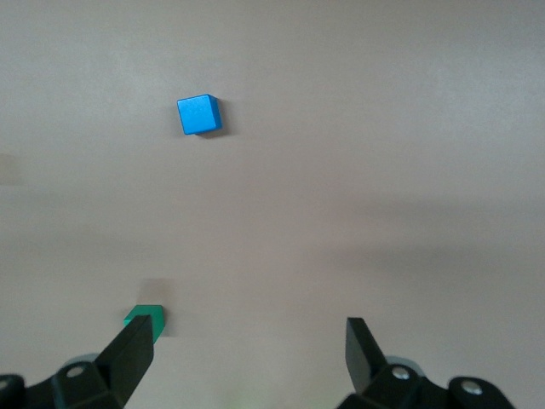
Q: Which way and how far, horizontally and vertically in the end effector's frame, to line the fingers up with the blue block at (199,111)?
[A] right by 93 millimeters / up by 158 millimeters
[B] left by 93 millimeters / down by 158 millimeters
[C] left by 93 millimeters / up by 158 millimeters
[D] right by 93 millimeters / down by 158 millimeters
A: [C]
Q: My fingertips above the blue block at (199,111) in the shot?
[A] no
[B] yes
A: [A]
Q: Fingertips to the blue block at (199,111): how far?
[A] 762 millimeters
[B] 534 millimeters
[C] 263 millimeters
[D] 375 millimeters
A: [D]
